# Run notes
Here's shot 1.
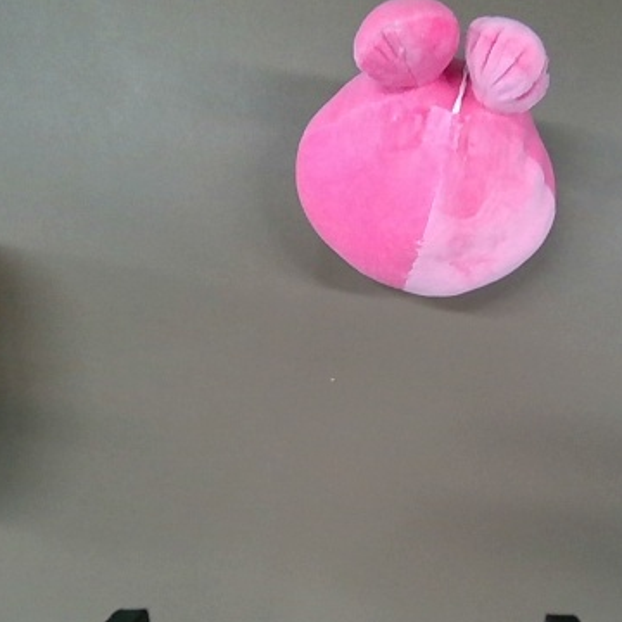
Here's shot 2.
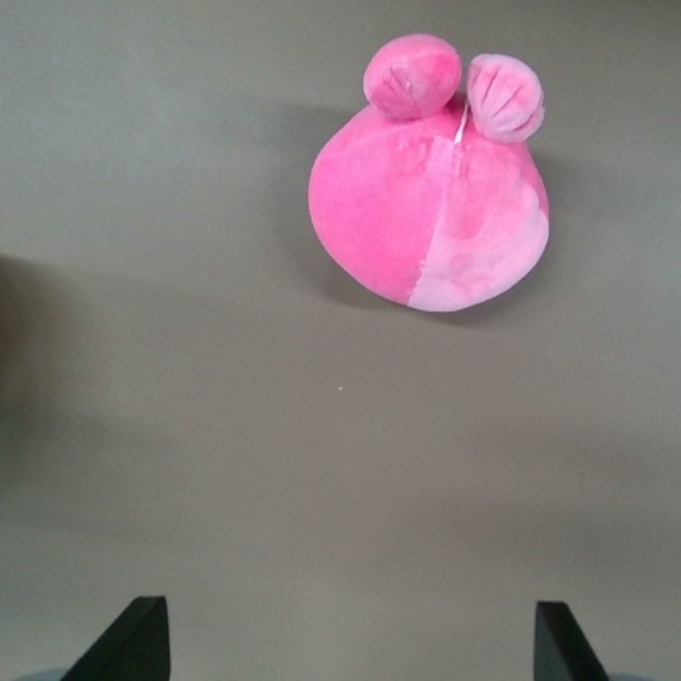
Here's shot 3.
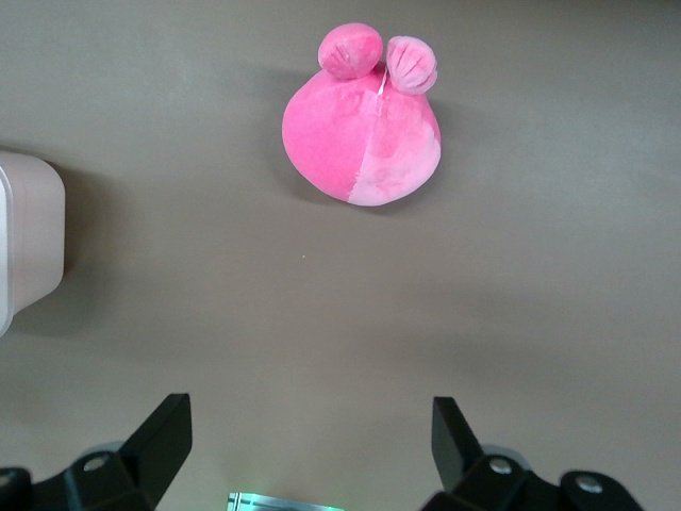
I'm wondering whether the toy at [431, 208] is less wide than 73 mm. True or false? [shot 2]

False.

